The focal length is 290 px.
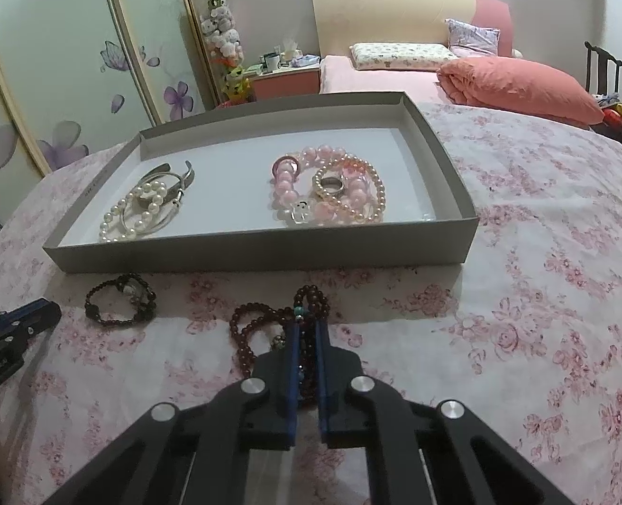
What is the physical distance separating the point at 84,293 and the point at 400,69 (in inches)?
70.47

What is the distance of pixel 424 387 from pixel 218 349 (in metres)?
0.10

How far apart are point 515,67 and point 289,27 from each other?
1557mm

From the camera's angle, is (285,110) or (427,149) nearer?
(427,149)

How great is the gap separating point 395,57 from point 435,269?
67.81 inches

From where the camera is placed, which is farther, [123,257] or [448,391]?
[123,257]

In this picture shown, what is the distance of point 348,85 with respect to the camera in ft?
4.16

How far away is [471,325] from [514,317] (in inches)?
1.10

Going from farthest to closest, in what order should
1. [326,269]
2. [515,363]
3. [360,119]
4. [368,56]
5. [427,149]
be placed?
1. [368,56]
2. [360,119]
3. [427,149]
4. [326,269]
5. [515,363]

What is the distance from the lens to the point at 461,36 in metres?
1.39

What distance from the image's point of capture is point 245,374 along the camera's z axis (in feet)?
0.42

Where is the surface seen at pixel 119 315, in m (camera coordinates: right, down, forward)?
(-0.128, 0.042, 0.161)

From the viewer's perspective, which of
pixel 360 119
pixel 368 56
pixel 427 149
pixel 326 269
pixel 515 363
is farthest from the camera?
pixel 368 56

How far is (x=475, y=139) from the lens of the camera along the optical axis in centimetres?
25.1

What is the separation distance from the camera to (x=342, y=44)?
1.66 metres

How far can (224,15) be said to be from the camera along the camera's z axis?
4.650 feet

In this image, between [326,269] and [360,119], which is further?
[360,119]

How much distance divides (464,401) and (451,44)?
2.23 m

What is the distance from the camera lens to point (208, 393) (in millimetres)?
123

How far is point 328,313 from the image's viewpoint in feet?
0.48

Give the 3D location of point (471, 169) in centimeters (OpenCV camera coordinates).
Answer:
(13.7, -7.1, 21.5)

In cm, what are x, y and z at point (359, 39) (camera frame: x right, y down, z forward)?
(34.1, -149.0, 161.9)

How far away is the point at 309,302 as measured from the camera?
0.487 feet
